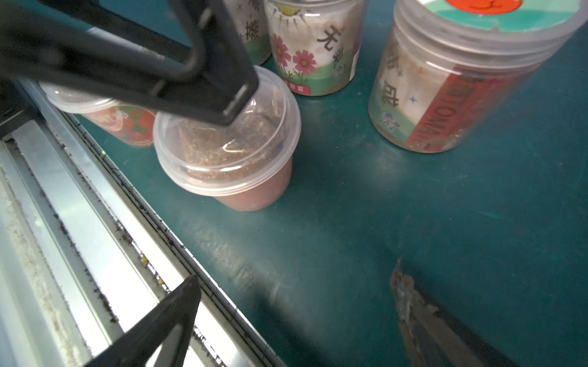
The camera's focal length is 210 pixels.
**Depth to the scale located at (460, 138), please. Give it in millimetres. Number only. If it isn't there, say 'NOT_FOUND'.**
NOT_FOUND

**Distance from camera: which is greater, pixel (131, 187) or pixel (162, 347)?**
pixel (131, 187)

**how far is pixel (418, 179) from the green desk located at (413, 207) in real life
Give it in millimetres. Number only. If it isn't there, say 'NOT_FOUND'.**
23

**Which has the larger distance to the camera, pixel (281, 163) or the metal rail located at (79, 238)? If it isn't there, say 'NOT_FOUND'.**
metal rail located at (79, 238)

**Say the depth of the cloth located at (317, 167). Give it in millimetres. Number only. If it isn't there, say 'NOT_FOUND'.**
NOT_FOUND

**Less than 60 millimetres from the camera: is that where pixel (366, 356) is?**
No

